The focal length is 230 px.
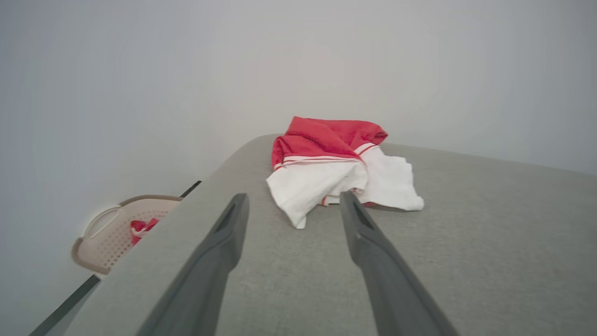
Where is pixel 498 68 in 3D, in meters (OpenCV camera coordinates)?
(0.448, -0.201, 0.487)

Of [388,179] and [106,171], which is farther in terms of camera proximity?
[106,171]

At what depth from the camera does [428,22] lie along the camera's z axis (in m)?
0.475

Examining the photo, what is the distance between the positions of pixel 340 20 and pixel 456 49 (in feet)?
0.863

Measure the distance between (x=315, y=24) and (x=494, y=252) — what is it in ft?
1.760

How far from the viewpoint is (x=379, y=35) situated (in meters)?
0.511

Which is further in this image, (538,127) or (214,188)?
(538,127)

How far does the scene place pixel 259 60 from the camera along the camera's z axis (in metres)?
0.609

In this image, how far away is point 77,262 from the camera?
19.09 inches

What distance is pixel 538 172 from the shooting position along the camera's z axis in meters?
0.330

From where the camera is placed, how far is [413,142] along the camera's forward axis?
0.617 m

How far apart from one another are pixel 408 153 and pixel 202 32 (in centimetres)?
59.2

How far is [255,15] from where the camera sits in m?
0.553

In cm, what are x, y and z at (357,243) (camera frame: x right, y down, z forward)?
(2.1, 2.9, 7.8)

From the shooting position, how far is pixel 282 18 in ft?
1.781

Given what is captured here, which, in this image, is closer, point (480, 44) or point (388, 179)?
point (388, 179)

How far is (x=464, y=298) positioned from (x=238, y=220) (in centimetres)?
23.1

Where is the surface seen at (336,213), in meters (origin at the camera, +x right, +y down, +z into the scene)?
(0.051, 0.068, 0.292)

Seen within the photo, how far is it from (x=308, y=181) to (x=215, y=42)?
523mm

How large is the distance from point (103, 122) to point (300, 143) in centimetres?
50.6

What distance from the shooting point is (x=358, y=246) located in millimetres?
77
